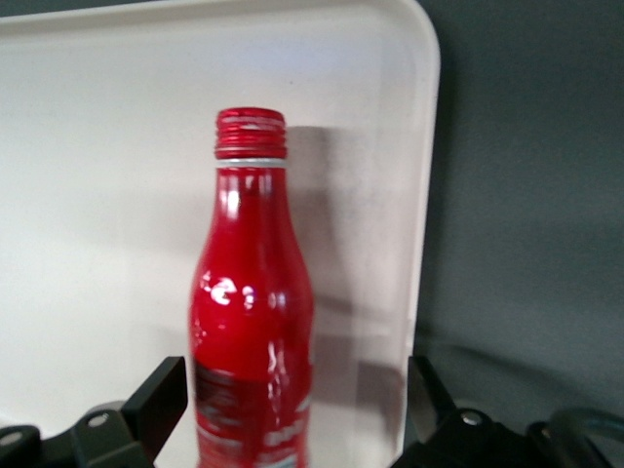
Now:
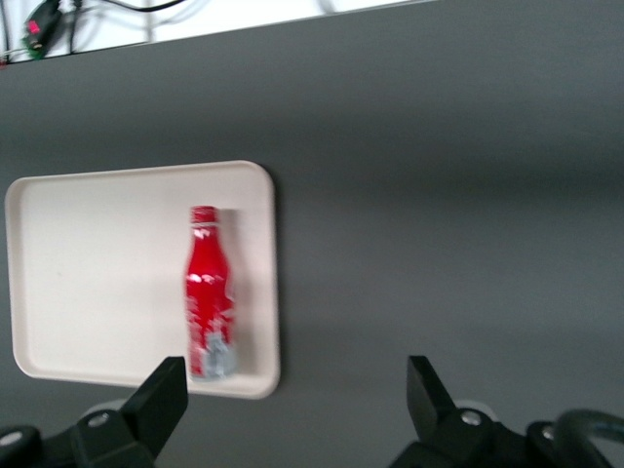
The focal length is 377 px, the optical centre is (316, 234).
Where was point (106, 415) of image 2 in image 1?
on the gripper
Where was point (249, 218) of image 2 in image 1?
[362, 156]
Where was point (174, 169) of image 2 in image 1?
[182, 17]
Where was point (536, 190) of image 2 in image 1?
out of view
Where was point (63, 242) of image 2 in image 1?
out of view
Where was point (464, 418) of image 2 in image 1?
on the gripper
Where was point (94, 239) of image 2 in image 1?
[18, 175]
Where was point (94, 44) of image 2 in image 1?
out of view
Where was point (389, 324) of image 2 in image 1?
out of view
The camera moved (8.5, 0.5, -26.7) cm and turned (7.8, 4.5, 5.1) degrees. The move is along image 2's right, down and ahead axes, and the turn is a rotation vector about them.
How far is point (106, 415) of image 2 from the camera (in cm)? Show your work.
Match in image 1: it moves with the camera, so can't triangulate
Depth: about 10.0 cm
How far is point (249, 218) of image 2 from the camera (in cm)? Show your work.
Match in image 1: (362, 156)
Lens distortion: small
With the camera's turn undone = (362, 156) rotated by (-7.8, -4.5, -5.1) degrees = (327, 206)
Shift in x = 327 - 249 = 78 px
Pixels from centre = 327 - 316 = 11 px
Depth = (focal length * move right - pixels from centre * move ahead) / shift = (377 * 8.5 - 11 * (-26.7)) / 78 = (3204.5 - (-293.7)) / 78 = 3498.2 / 78 = 44.8 cm
